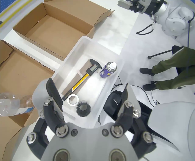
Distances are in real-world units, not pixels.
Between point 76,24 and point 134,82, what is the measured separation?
1.160 meters

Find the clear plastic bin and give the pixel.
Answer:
(68,56)

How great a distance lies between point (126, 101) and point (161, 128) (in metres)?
0.382

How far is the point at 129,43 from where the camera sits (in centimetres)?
134.7

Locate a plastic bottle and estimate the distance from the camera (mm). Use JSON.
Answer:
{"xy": [13, 104], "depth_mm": 184}

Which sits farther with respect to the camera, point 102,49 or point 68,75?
point 68,75

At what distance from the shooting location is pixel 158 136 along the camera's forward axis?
33.0cm

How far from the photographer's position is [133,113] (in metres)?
0.082

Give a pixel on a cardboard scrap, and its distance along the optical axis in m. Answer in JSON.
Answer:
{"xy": [83, 69], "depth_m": 0.356}

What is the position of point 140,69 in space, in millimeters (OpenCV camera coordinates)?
(824, -203, 1217)

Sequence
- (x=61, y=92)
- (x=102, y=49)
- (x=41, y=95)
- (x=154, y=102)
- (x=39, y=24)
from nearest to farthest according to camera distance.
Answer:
(x=41, y=95) → (x=102, y=49) → (x=61, y=92) → (x=39, y=24) → (x=154, y=102)

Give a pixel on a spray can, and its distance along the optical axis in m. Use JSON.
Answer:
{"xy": [107, 71], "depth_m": 0.271}

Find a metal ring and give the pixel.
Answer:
(73, 100)

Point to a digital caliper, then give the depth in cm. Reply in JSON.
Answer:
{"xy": [84, 77], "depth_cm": 33.9}

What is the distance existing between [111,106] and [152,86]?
2.586ft

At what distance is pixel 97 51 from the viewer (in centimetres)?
32.2

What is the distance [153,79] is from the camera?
4.011 feet

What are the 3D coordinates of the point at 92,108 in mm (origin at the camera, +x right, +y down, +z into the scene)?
(1, 121, 324)

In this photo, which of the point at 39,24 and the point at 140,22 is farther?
the point at 140,22

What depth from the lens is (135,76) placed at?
1.202 metres

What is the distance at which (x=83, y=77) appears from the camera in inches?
13.33

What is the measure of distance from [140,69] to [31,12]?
146.0 cm

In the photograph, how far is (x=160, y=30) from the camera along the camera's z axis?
1.535 m
